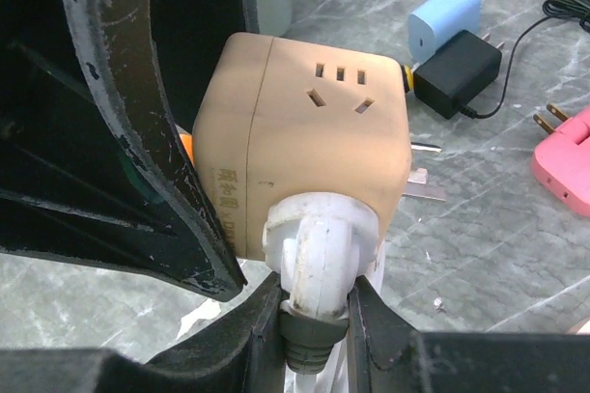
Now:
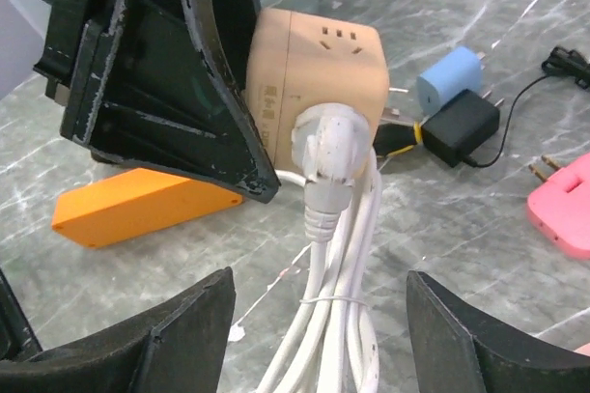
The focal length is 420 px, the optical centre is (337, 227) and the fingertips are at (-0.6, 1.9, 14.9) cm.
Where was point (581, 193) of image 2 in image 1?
out of view
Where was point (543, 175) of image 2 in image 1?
[549, 125]
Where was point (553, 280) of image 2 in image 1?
[562, 241]
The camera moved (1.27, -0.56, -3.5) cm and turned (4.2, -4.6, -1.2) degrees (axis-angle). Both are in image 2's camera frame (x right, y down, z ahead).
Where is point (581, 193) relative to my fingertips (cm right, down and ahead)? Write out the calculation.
In image 1: out of view, so can't triangulate
Depth by eye ~ 27.1 cm
Right of the camera ~ 15.9 cm
Down from the camera ~ -2.2 cm
Offset = (right, down, depth) - fingertips = (15.9, -2.2, 27.1) - (-0.6, 1.9, 14.9) = (16.5, -4.1, 12.2) cm
Between the fingers? no
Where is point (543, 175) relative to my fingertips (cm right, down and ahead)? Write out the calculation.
In image 1: (549, 125)
Lens distortion: small
Corrected for the turn = (549, 125) rotated by (-4.2, 4.6, 1.2) degrees = (591, 158)
Shift in x = 591 - 543 = 48 px
Pixels from centre = 591 - 337 = 254 px
Depth = (focal length * move right - pixels from centre * move ahead) / shift = (420 * 1.27 - 254 * (-3.5)) / 48 = (533.4 - (-889)) / 48 = 1422.4 / 48 = 29.6 cm
Right of the camera = (x - centre x) * depth / focal length = (543 - 337) * 29.6 / 420 = 14.5 cm
Down from the camera = (y - centre y) * depth / focal length = (175 - 227) * 29.6 / 420 = -3.7 cm
Offset = (right, down, depth) - fingertips = (14.5, -3.7, 29.6) - (-0.6, 1.9, 14.9) = (15.1, -5.6, 14.7) cm
Between the fingers? no
